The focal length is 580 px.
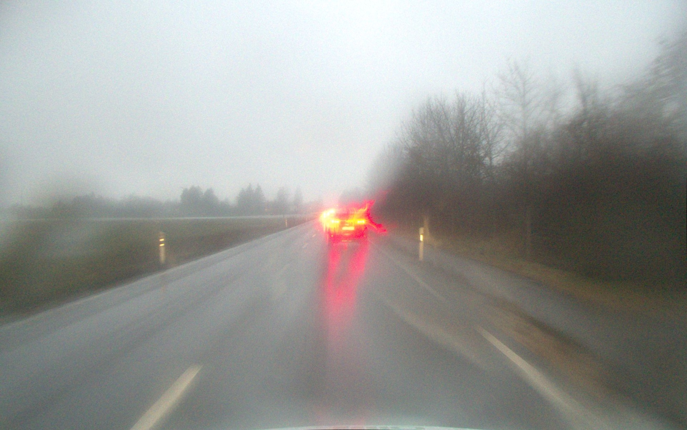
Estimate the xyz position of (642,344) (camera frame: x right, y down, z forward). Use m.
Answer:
(3.92, 1.69, 7.73)

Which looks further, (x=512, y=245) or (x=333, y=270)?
(x=512, y=245)

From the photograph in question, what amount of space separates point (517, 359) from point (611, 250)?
1220 centimetres

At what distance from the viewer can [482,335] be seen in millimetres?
7537

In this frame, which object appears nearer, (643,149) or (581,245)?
(643,149)

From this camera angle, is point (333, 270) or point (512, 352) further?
point (333, 270)

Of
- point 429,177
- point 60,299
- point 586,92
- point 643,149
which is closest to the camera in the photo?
point 60,299

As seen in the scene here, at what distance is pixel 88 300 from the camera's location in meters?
11.4

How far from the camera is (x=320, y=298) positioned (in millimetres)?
10510

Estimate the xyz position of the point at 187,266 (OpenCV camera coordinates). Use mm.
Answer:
(-5197, 1688, 18565)

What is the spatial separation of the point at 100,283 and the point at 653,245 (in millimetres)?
15115

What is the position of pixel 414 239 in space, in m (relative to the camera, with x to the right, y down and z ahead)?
(2.17, 0.89, 19.14)

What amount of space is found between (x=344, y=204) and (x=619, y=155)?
11377 millimetres

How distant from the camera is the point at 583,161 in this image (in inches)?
794

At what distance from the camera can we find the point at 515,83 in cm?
3377

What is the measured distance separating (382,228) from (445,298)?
46.1 ft

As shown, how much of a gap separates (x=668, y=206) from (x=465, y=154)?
2730cm

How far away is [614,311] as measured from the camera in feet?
33.3

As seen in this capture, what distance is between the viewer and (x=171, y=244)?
63.3 feet

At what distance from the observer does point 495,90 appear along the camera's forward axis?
3441 centimetres

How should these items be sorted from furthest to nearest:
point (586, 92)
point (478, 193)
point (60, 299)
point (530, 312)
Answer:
point (478, 193) → point (586, 92) → point (60, 299) → point (530, 312)

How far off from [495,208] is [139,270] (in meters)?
23.7

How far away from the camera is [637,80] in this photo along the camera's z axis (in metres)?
14.7
